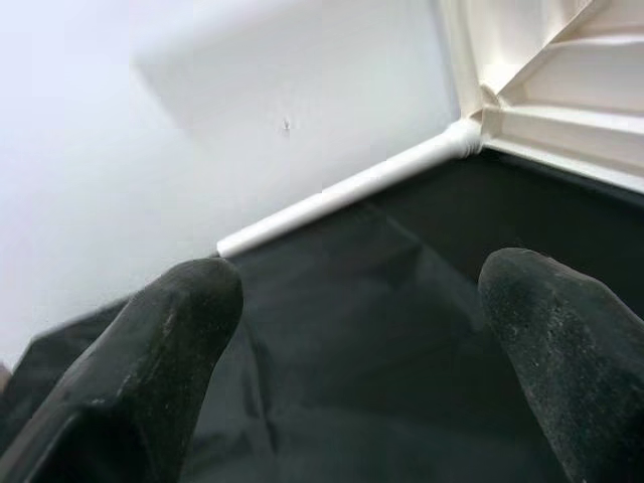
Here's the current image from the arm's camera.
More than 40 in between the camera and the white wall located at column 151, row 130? No
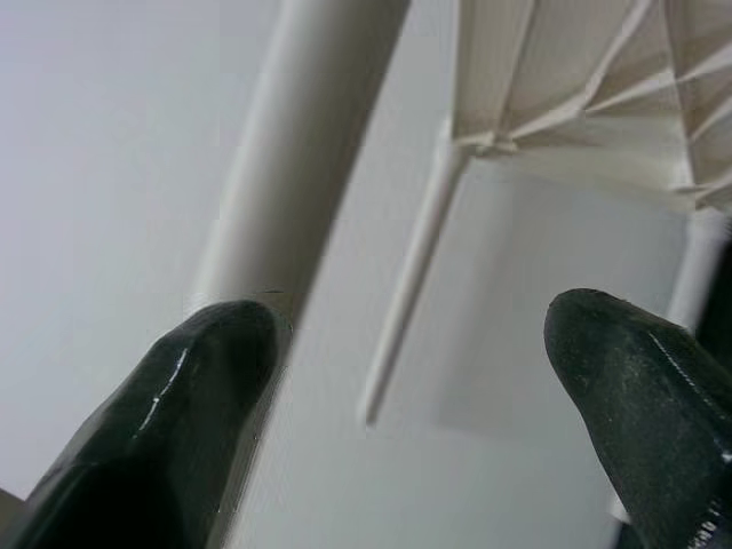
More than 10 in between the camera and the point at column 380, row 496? Yes
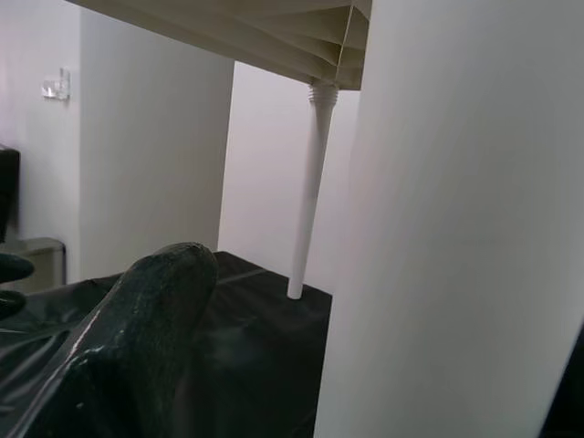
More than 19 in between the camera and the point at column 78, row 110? Yes
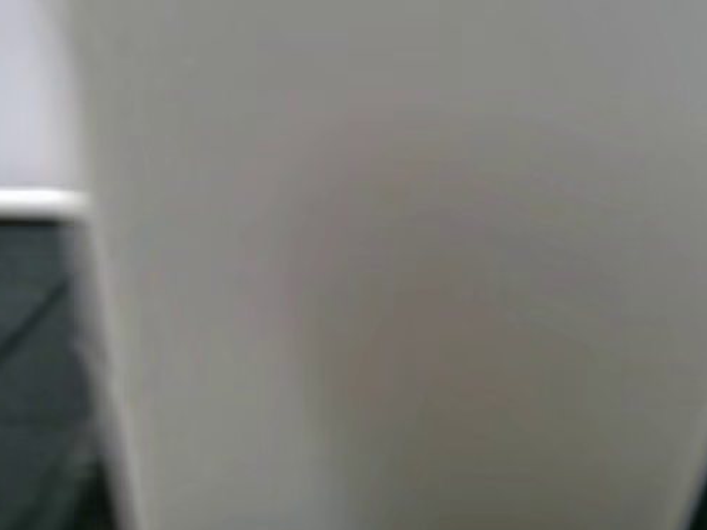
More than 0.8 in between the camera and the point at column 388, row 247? Yes
